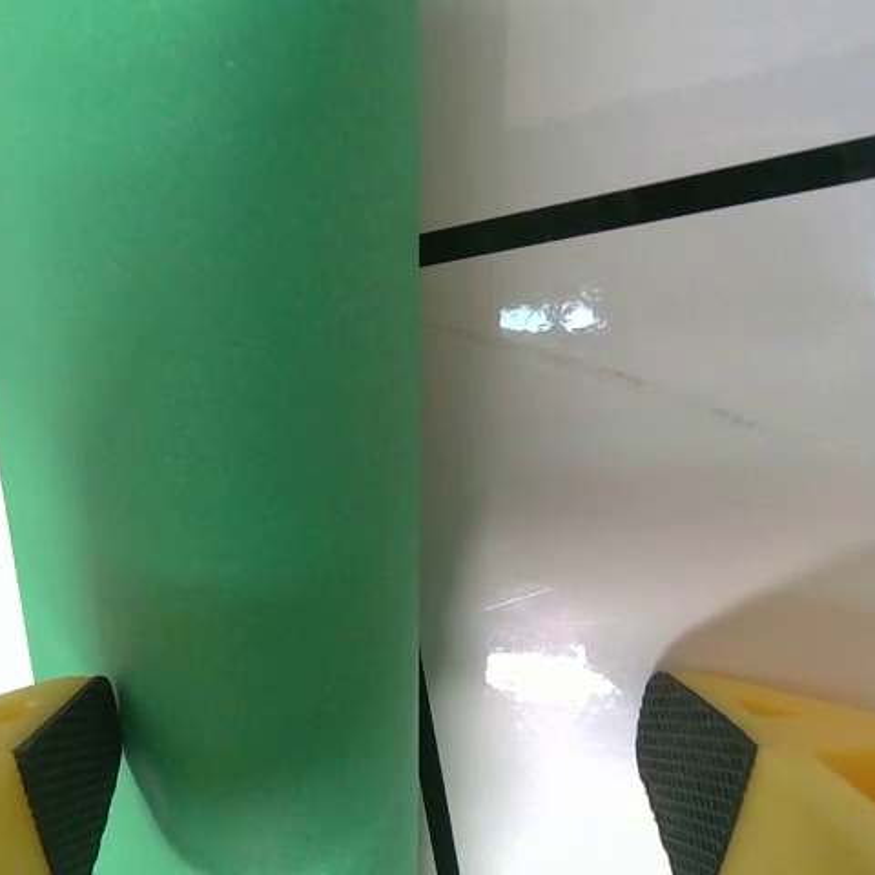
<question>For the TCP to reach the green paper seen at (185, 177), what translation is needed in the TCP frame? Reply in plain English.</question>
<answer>Move 20 millimeters to the left, 64 millimeters up and 8 millimeters forward.</answer>
